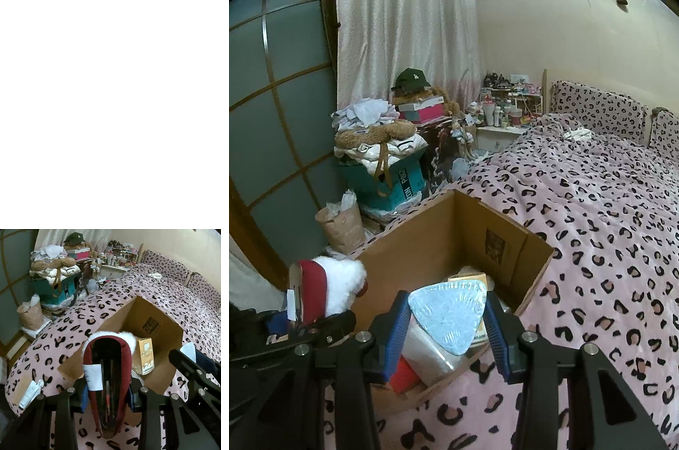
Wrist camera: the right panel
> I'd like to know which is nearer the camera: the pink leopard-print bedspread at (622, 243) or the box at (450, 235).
the box
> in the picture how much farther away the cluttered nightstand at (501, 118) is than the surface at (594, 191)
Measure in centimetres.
about 91.4 cm
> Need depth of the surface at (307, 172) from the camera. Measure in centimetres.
about 99.4 cm
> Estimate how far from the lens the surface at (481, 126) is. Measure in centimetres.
about 156.7 cm
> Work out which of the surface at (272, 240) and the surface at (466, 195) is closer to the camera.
the surface at (466, 195)
